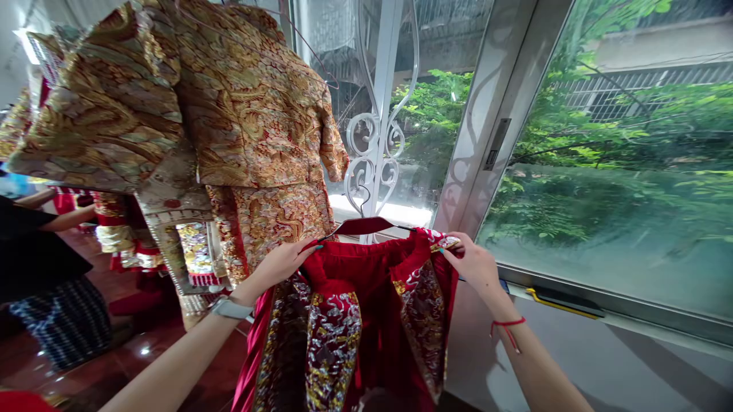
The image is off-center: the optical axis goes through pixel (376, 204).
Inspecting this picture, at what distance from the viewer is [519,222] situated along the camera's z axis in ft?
6.732

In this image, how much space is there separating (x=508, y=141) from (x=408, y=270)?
1.741 ft

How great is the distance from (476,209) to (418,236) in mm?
340

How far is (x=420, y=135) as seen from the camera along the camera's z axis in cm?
341.4

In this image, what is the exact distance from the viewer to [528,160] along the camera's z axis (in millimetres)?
2628

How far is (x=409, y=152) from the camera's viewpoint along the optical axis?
3854mm

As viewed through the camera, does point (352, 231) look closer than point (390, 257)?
Yes

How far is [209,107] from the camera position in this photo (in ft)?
1.168

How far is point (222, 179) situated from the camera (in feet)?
1.349

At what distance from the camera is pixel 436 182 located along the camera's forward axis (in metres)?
0.655

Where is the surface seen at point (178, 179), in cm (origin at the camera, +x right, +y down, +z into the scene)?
(-45.9, -7.6, 42.5)

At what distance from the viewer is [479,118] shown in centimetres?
51.8

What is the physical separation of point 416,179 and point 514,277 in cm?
59.2

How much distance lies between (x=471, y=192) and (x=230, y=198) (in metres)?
0.691

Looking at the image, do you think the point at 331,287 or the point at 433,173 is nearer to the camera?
the point at 331,287

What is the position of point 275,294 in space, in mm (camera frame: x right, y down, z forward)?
(-198, 235, 356)

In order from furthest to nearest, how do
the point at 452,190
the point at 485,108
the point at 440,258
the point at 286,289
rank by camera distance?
the point at 452,190, the point at 485,108, the point at 440,258, the point at 286,289

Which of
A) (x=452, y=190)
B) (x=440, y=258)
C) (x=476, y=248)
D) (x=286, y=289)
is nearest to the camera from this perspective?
(x=476, y=248)

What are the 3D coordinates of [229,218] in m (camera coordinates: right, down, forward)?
(-0.382, 0.049, 0.476)

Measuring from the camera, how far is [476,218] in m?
0.633

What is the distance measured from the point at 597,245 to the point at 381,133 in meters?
0.738

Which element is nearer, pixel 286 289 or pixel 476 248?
pixel 476 248

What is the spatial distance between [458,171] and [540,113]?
2.209 meters
